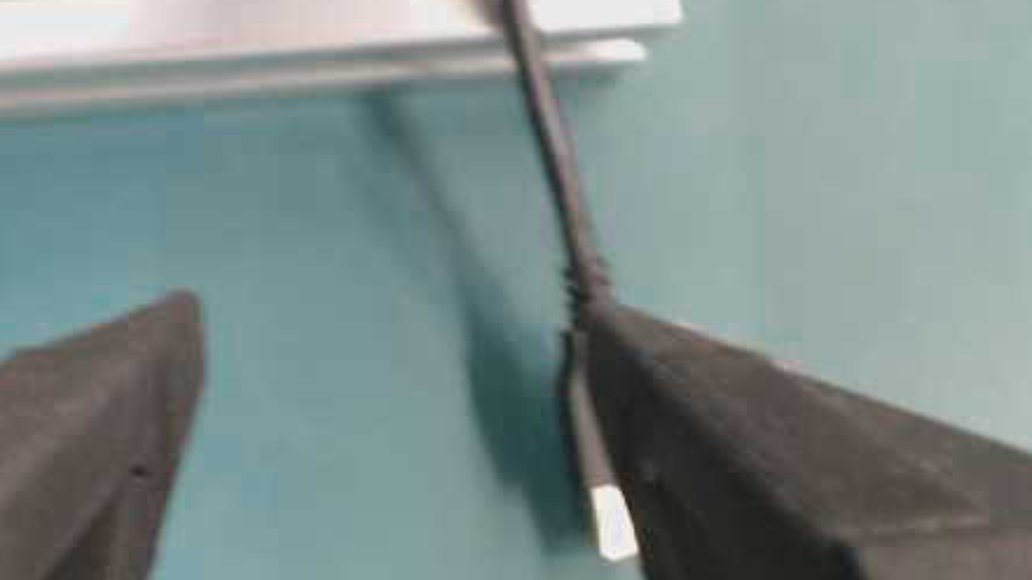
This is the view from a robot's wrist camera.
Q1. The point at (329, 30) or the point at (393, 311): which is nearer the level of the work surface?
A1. point at (393, 311)

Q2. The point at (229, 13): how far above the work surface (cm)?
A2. 2.8

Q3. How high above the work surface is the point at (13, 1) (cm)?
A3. 2.4

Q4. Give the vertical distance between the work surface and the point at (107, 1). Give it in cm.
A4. 2.7

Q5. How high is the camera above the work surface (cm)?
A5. 26.4

